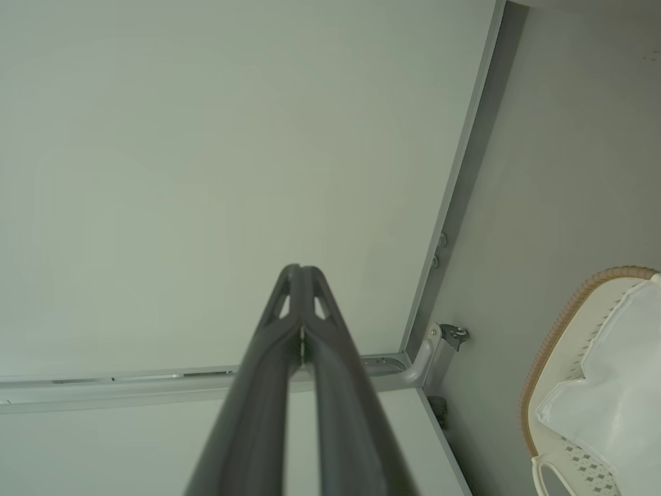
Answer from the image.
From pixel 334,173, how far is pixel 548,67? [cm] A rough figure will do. 42
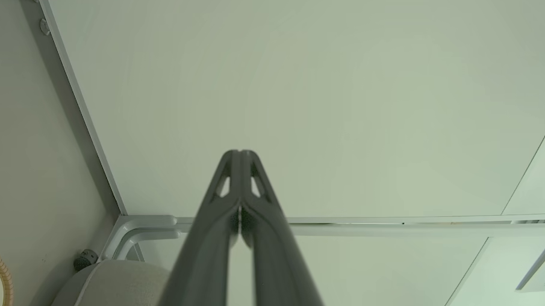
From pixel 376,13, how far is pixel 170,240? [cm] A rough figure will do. 86
